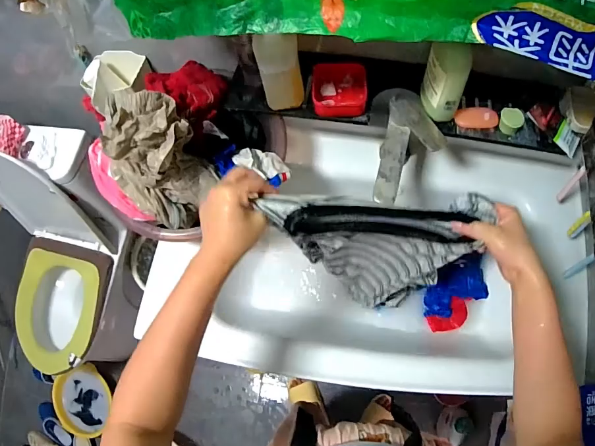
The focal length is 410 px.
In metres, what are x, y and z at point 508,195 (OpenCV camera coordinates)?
(0.415, -0.047, 0.722)

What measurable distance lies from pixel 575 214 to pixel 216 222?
28.04 inches

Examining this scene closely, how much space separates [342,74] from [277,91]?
5.31 inches

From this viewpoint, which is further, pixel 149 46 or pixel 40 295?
pixel 40 295

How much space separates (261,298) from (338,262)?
0.197 metres

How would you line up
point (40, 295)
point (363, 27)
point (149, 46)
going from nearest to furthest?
1. point (363, 27)
2. point (149, 46)
3. point (40, 295)

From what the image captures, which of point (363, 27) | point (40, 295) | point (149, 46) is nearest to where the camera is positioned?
point (363, 27)

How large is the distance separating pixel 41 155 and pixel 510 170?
1.136 metres

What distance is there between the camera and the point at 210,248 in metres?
0.431

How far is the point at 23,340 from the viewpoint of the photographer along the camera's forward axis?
108.7cm

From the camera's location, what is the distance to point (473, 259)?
753mm

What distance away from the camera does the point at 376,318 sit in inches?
29.91

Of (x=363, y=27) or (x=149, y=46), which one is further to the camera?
(x=149, y=46)

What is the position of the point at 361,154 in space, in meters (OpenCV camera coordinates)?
(0.131, -0.138, 0.809)

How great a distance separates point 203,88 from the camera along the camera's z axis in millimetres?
639

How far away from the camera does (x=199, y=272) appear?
0.419 m

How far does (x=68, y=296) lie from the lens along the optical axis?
131.9cm

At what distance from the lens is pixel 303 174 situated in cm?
81.9

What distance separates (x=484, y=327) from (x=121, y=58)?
2.996 feet

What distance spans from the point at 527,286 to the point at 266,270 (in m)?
0.535

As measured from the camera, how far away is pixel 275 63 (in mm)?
562

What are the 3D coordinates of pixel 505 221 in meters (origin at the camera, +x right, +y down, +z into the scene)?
(0.247, 0.003, 0.441)
